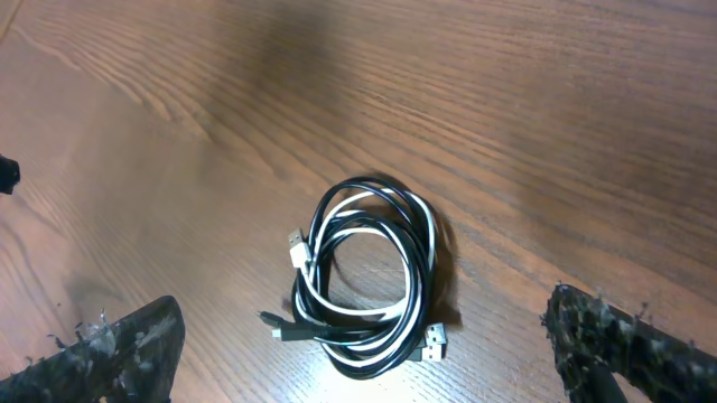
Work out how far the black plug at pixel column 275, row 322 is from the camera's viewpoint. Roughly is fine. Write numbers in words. ten inches
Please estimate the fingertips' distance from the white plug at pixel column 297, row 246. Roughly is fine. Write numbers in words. seven inches
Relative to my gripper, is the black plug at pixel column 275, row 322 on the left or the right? left
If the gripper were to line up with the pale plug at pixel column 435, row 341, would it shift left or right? right
